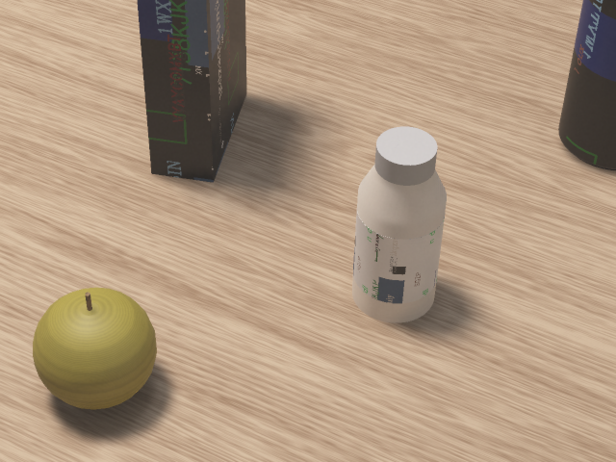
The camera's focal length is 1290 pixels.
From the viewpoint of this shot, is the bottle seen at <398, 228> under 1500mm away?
yes

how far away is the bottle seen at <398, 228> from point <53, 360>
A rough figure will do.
179mm

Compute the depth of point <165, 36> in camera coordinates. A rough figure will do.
702mm

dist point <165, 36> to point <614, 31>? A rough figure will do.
248mm

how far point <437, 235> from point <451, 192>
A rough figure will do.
113mm

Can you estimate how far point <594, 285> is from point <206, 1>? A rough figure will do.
261mm

